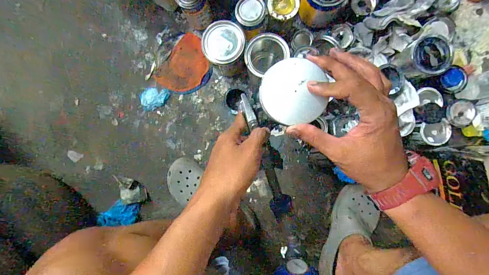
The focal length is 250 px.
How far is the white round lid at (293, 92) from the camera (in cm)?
28.5
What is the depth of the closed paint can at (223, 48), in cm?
64.3
